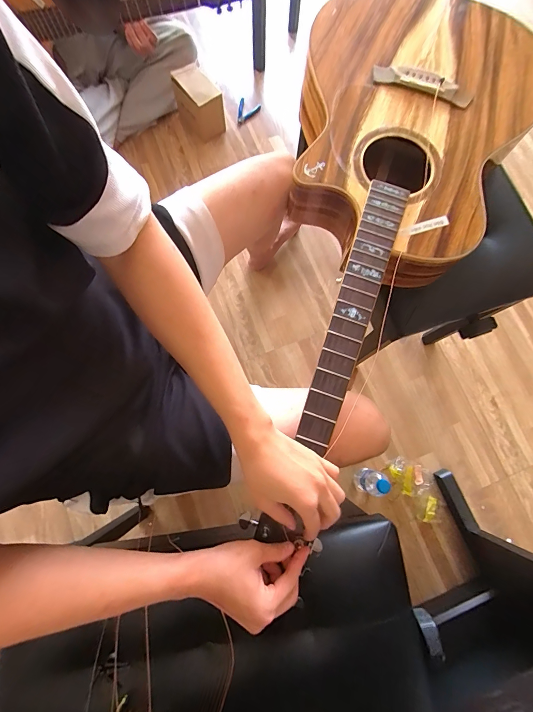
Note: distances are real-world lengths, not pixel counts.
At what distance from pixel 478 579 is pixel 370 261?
2.929 feet

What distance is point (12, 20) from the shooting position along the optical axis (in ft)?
0.677

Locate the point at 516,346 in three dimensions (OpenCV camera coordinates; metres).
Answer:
(0.766, -0.029, 0.995)

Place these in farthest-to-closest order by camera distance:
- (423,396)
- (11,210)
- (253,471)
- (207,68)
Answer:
(207,68) > (423,396) > (253,471) > (11,210)

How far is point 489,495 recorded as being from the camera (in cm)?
91.6

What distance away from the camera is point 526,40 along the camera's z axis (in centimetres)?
49.8

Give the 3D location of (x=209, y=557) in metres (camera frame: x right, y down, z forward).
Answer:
(-0.061, 0.214, 0.345)

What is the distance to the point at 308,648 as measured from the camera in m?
0.426

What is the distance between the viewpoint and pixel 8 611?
271 millimetres

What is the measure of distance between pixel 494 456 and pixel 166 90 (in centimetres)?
157.4

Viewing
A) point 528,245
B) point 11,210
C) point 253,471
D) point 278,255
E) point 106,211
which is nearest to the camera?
point 11,210

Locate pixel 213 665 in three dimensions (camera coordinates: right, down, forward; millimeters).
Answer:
(-69, 405, 425)

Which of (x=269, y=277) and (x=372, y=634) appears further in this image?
(x=269, y=277)

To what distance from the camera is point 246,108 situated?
4.464 ft

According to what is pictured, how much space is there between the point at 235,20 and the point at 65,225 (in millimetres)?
1374

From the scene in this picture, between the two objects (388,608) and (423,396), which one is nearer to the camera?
(388,608)

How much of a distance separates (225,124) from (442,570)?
1.584m

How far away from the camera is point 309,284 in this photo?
3.552 ft

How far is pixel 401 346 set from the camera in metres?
1.019

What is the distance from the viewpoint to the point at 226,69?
1302 millimetres

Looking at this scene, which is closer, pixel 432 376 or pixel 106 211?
pixel 106 211

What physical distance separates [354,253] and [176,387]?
325 millimetres

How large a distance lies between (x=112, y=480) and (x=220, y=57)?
1571 mm
